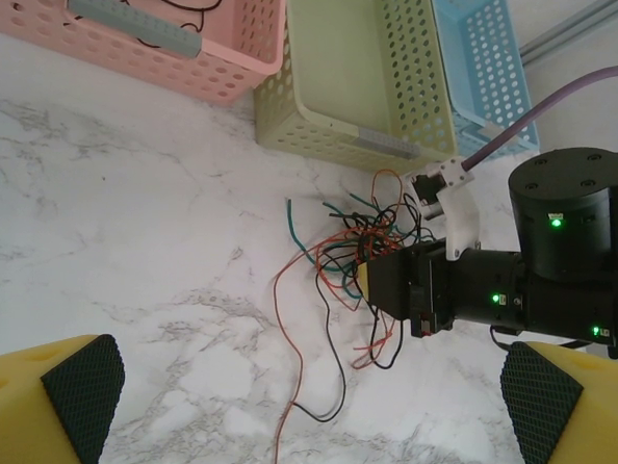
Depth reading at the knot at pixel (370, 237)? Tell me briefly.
I'd estimate 42.0 centimeters.
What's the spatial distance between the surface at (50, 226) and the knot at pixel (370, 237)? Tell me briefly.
roughly 28.1 centimeters
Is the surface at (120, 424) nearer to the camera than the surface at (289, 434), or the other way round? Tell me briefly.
The surface at (120, 424) is the nearer one.
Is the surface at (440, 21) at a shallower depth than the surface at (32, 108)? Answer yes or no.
No.
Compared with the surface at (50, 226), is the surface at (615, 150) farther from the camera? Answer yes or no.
Yes.
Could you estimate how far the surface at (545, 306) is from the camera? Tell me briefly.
25.0 centimeters or so.
